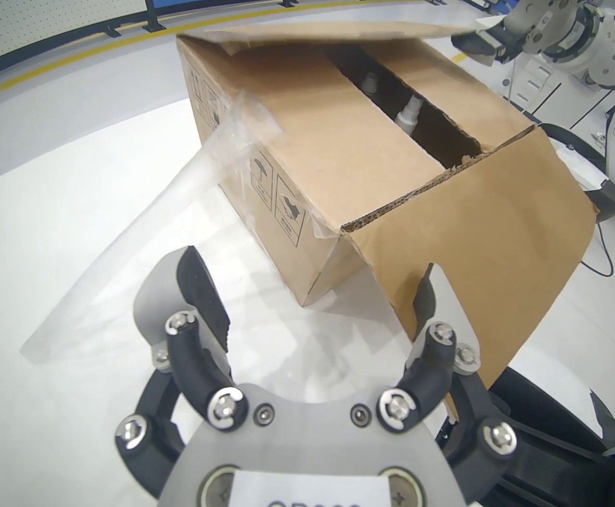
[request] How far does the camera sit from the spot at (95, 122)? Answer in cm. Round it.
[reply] about 112 cm
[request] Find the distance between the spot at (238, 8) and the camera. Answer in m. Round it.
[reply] about 1.97 m
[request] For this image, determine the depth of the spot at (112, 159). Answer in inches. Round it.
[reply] about 12 in
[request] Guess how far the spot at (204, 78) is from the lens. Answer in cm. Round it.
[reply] about 18 cm
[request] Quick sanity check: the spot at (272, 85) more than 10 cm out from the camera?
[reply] yes
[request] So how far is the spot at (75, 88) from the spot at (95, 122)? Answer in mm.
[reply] about 371 mm
